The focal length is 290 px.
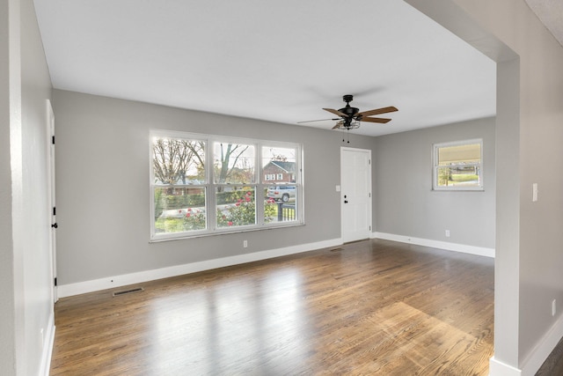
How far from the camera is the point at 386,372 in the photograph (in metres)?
2.05

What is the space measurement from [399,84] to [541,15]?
1411 millimetres

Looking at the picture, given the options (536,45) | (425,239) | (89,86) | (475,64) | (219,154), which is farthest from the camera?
(425,239)

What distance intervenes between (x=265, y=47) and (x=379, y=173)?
5205mm

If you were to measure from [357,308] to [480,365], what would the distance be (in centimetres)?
116

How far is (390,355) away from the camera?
7.41ft

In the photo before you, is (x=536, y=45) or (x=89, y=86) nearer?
(x=536, y=45)

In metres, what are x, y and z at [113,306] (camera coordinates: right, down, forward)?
(-1.85, 1.30, 3.19)

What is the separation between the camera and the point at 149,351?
234 centimetres

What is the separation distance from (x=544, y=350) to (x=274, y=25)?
10.2 feet

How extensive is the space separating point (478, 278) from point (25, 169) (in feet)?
16.2

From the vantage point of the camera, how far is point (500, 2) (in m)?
1.59

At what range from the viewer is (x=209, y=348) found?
2.38 meters

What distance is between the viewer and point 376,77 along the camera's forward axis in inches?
122

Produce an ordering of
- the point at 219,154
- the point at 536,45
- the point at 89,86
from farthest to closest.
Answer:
the point at 219,154, the point at 89,86, the point at 536,45

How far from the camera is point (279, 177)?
215 inches

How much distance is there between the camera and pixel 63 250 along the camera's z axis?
347 centimetres

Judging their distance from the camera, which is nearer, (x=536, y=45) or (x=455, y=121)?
(x=536, y=45)

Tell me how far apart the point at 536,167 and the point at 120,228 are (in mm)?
4346

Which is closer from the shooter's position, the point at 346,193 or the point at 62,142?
the point at 62,142

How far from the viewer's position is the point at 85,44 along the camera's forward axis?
2363 millimetres

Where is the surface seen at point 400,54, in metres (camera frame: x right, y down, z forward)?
(1.05, -1.17, 2.56)

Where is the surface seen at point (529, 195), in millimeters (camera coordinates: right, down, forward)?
(1634, 46, 1921)
